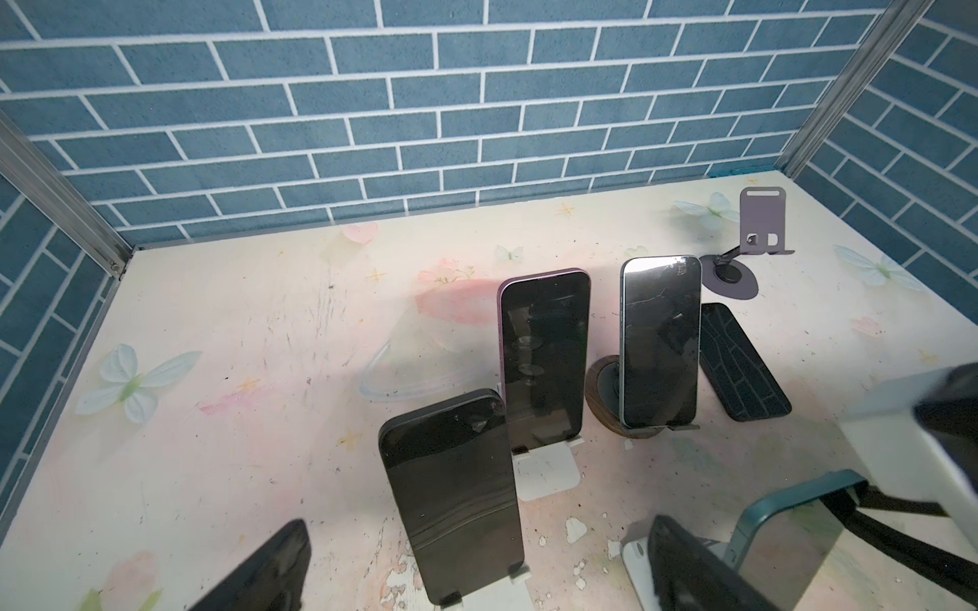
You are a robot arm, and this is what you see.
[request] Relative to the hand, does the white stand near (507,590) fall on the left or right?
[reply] That's right.
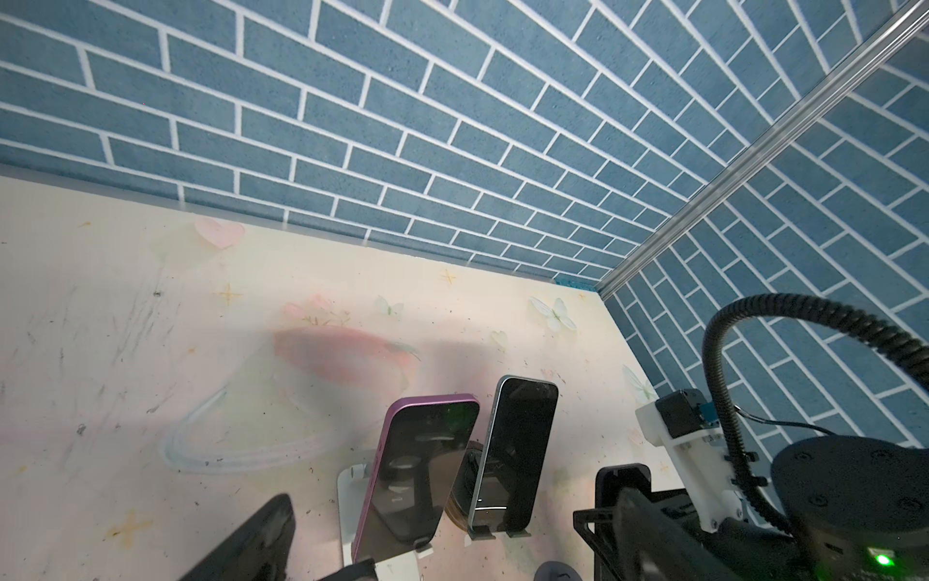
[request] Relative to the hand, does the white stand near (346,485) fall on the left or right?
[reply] That's left.
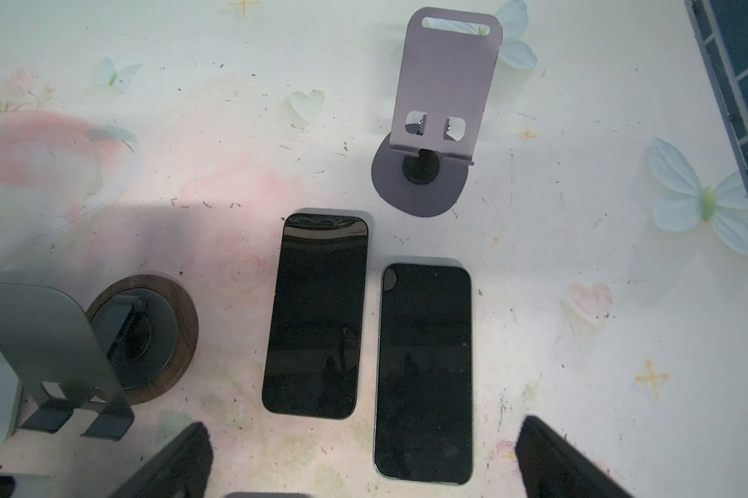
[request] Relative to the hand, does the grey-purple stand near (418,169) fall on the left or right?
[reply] That's right.
